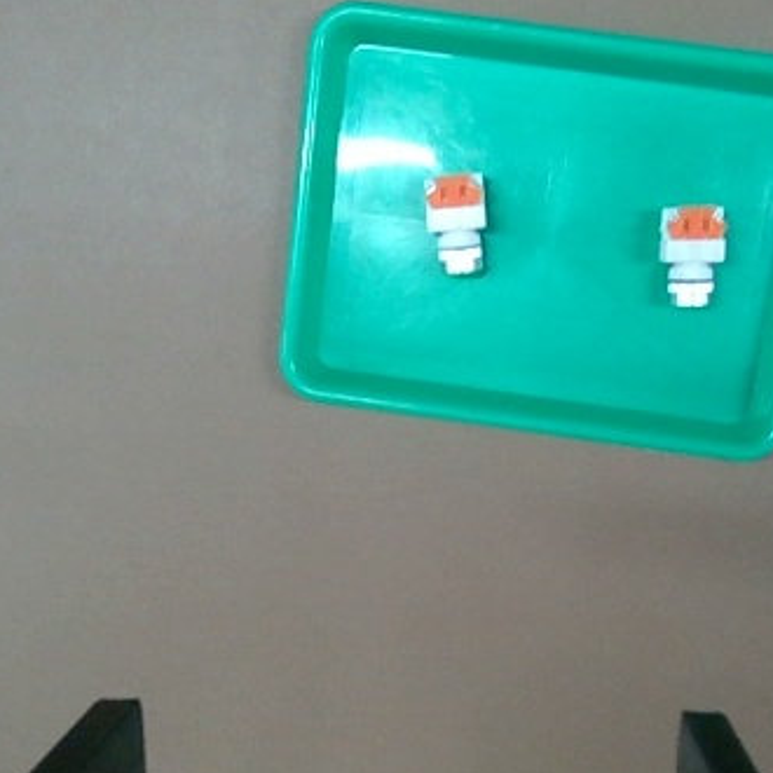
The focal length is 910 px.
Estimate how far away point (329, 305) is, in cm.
61.9
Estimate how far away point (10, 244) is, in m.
0.620
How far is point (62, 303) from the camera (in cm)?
62.6
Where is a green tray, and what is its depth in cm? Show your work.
Pixel: (568, 375)
Edges: (535, 432), (586, 30)
Size in the image = √((586 - 535)² + (432 - 30)²) = 405 px
Real size ≈ 25.4 cm
Depth = focal length · real size / size in the image = 910 · 25.4 / 405 = 57.1 cm
